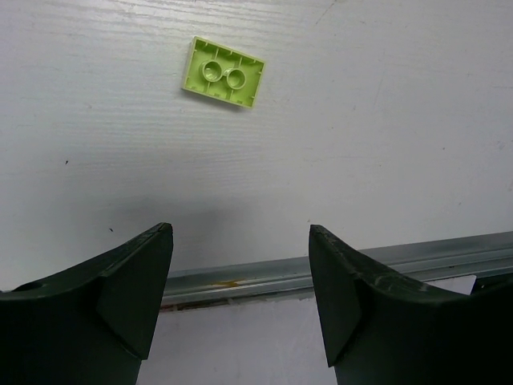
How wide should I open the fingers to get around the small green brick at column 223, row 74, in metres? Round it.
0.03 m or so.
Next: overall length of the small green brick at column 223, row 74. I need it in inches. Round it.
My estimate is 2 in.
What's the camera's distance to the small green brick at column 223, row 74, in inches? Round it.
Around 8 in.
